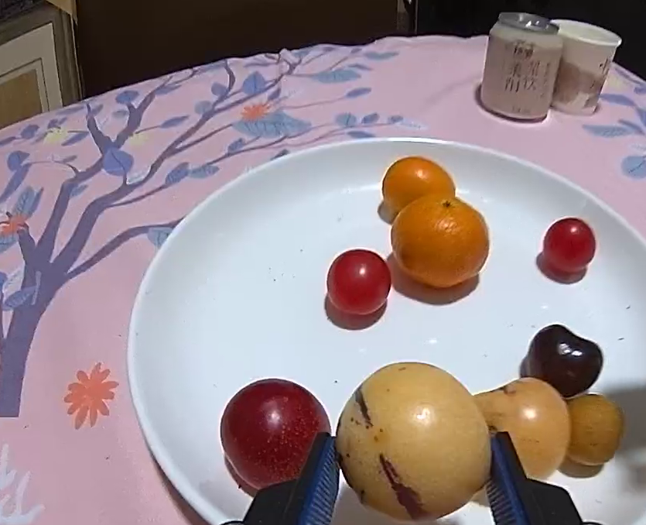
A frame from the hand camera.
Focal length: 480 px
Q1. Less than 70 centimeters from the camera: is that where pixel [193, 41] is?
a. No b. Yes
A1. a

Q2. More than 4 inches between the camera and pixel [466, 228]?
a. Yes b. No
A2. a

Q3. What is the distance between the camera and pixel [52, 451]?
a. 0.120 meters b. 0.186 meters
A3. b

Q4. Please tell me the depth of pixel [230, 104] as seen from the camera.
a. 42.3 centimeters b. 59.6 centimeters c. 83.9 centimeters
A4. a

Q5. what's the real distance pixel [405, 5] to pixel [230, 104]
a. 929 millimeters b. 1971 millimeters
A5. a

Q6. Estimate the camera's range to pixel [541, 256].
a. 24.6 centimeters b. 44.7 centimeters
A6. a

